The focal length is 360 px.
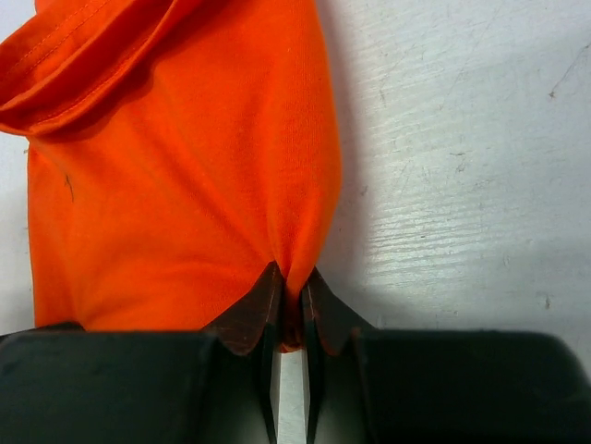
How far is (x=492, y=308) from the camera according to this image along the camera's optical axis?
0.390 ft

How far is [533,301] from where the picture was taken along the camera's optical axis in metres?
0.11

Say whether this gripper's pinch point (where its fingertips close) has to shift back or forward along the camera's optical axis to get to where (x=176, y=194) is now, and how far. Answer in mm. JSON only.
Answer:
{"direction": "forward", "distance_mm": 21}

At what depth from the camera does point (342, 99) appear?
153mm

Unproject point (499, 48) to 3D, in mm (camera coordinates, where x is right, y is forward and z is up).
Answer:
(73, 128, 61)

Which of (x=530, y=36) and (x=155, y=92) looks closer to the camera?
(x=530, y=36)

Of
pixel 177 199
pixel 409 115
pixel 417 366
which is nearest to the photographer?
pixel 417 366

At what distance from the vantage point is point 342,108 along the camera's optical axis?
0.500 ft

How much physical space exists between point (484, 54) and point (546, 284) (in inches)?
3.24

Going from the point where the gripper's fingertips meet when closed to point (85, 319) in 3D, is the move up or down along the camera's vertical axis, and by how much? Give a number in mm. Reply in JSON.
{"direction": "down", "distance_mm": 35}

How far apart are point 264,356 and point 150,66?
0.598 feet

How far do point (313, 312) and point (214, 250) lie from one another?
0.08 metres

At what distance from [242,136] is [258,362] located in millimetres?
116

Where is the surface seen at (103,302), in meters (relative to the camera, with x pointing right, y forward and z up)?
(-0.098, 0.186, -0.042)

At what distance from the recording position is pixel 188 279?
0.538 feet

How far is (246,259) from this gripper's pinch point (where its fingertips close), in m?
0.02

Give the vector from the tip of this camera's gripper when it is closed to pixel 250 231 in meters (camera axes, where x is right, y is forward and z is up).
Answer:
(-0.015, 0.000, 0.014)

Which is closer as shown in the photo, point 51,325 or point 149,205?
point 149,205

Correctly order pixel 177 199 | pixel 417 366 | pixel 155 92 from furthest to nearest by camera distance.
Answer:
pixel 155 92 → pixel 177 199 → pixel 417 366

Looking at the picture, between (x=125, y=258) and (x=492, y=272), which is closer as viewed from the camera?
(x=492, y=272)

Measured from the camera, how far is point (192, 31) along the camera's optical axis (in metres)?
0.18

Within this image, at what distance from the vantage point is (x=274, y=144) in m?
0.15

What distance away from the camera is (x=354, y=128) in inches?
5.86

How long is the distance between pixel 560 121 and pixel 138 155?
0.18 metres

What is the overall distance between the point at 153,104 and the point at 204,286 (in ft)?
0.34

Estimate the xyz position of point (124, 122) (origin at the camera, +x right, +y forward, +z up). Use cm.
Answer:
(-9.4, 20.0, 5.4)

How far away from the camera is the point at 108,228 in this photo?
188mm
